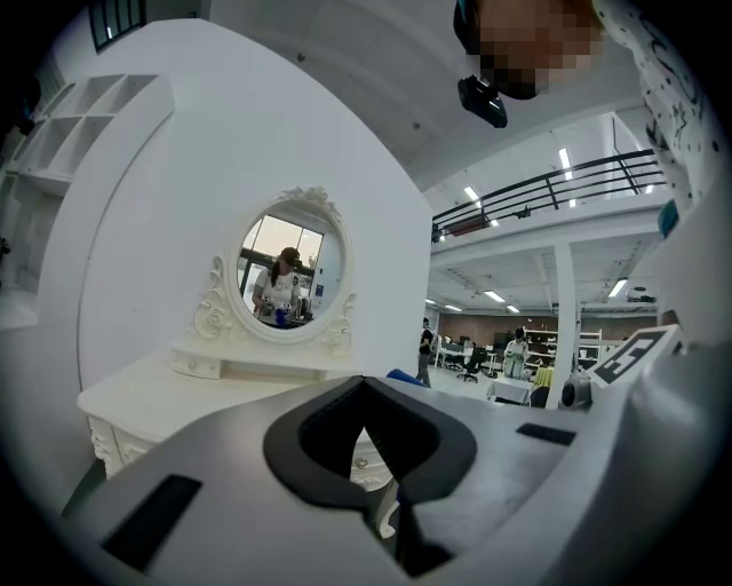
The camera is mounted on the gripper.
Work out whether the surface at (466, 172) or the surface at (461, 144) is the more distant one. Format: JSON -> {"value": "surface at (466, 172)"}
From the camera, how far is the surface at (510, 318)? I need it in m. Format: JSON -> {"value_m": 5.23}
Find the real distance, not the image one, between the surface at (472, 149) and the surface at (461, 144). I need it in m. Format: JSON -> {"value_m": 0.31}
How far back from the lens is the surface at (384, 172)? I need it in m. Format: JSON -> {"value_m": 1.02}
